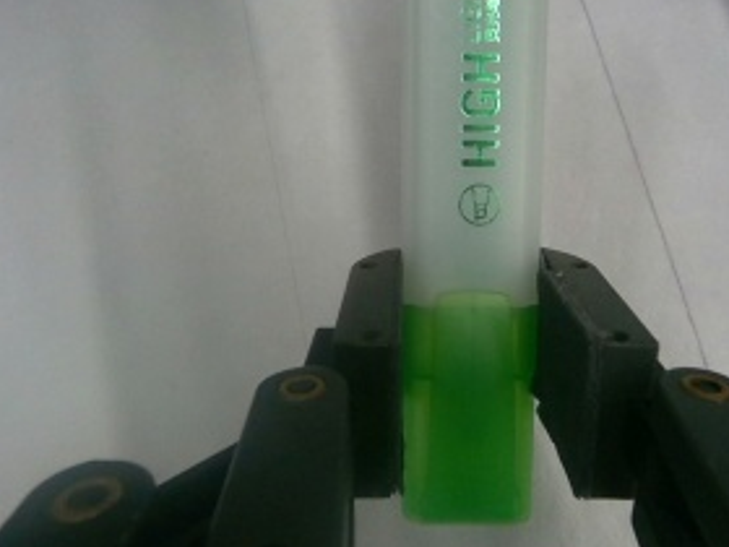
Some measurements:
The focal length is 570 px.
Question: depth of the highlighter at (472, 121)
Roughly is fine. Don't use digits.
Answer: eight centimetres

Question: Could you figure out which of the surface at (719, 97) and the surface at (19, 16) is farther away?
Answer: the surface at (19, 16)

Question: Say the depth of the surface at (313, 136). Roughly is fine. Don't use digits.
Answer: fifteen centimetres

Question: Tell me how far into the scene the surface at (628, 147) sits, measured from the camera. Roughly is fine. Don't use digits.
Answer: fourteen centimetres

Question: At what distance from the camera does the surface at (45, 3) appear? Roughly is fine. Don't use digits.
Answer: seventeen centimetres

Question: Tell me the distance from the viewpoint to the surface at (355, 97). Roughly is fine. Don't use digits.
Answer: fifteen centimetres

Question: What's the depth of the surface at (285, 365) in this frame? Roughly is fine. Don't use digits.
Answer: fourteen centimetres

